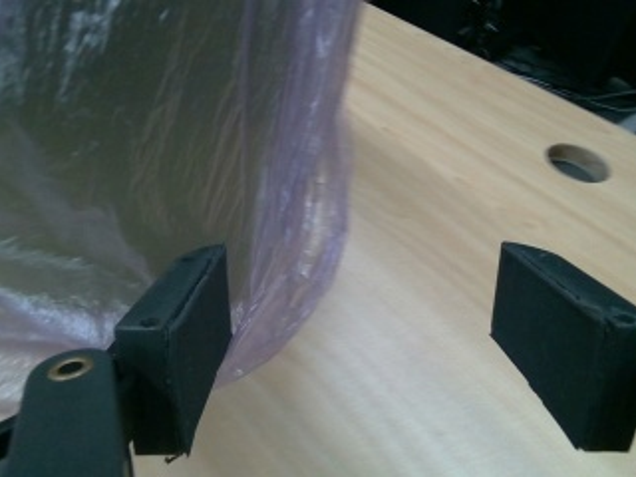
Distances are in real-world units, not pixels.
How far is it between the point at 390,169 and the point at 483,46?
173.5cm

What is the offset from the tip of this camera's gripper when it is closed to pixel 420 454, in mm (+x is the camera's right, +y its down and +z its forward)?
(35, 88, 76)

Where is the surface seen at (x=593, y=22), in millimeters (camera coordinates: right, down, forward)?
(948, -743, 1465)

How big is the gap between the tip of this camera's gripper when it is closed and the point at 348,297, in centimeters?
13.2

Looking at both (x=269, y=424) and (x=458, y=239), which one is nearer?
(x=269, y=424)

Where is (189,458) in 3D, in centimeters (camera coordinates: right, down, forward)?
(-5.4, 9.3, 18.2)

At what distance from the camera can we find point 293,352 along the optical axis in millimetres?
217

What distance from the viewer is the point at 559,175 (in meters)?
0.33

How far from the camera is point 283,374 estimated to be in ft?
0.68

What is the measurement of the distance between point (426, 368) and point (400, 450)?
0.04 m

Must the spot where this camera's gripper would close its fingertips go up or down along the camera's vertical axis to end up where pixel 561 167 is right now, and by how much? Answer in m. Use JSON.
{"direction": "up", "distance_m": 0.063}

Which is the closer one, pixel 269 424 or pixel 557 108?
pixel 269 424

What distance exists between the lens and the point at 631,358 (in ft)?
0.21

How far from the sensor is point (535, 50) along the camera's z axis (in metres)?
1.96

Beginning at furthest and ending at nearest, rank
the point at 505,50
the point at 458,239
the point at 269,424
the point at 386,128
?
the point at 505,50, the point at 386,128, the point at 458,239, the point at 269,424

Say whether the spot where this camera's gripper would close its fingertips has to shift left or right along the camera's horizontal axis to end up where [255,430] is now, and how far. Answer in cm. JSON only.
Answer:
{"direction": "left", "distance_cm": 3.8}

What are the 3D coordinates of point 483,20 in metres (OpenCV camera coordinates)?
(0.651, -0.853, 1.677)

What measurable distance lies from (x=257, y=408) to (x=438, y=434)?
0.272 ft

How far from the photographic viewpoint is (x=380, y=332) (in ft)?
0.75

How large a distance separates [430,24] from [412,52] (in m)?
1.27

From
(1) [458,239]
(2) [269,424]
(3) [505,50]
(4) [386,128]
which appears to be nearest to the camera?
(2) [269,424]

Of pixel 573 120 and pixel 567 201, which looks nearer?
pixel 567 201

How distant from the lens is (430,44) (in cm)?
46.5

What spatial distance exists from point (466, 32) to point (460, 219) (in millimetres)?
1631

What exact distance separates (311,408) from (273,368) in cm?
2.6

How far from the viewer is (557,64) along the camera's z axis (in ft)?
5.54

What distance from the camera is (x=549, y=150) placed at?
1.163 ft
